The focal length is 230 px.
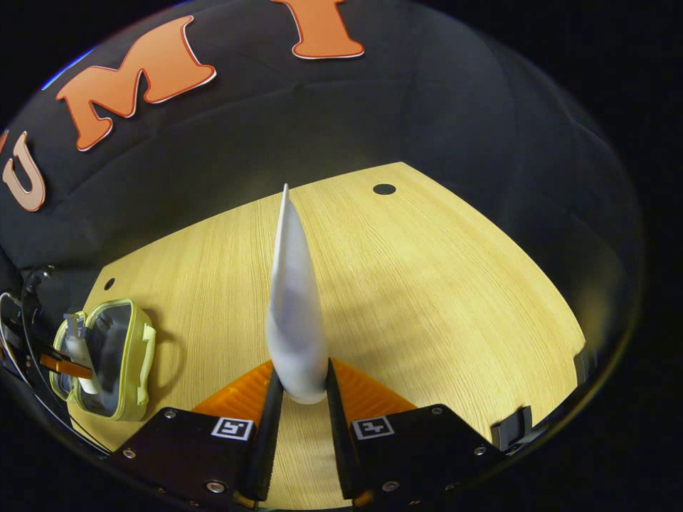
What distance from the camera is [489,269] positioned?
0.315 meters

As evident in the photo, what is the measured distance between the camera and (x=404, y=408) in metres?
0.083

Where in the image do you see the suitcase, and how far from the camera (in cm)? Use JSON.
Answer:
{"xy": [129, 355], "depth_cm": 19.9}

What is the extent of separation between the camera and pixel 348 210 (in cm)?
47.7

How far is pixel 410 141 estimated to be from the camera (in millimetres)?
561

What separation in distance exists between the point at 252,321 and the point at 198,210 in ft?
1.256

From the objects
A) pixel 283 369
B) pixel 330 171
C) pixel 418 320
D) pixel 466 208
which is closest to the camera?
pixel 283 369

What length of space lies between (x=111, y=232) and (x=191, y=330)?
44.6cm

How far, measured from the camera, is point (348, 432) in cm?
6.6

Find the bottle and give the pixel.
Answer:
[77, 348]

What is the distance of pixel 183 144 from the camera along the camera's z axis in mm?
331

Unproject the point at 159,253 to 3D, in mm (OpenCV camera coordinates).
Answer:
(-471, -12, 458)

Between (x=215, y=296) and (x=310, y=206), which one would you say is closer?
(x=215, y=296)

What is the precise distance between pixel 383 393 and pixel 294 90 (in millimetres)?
538

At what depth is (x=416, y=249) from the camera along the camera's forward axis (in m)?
0.375

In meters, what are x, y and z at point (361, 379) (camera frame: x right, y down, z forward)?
(0.015, 0.080, 0.115)

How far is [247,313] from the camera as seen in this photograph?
12.80 inches

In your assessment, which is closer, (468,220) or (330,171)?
(468,220)

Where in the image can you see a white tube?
(292, 306)

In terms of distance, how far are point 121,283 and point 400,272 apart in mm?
681
